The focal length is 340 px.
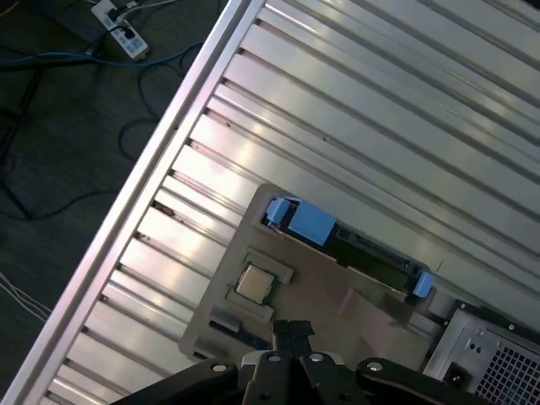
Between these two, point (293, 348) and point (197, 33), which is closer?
point (293, 348)

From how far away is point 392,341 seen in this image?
0.763ft

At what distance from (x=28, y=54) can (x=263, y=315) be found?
1245 millimetres

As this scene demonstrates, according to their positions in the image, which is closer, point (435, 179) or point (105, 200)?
point (435, 179)

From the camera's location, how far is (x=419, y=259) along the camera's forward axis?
38.0cm

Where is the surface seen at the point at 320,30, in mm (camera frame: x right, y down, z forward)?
(60, -205, 384)

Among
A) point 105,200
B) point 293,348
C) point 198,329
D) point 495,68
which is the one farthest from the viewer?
point 105,200

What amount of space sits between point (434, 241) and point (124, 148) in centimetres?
111.1

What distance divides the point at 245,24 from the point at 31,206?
3.843ft

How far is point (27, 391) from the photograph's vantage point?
365 millimetres

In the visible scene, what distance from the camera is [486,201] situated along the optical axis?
38.4 cm

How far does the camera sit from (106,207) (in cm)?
119.1

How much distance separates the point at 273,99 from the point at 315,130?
2.30 inches

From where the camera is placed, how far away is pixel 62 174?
119.0cm

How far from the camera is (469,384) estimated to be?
321mm

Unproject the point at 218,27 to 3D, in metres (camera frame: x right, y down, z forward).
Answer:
(-0.057, -0.205, 0.379)

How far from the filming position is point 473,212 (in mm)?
383
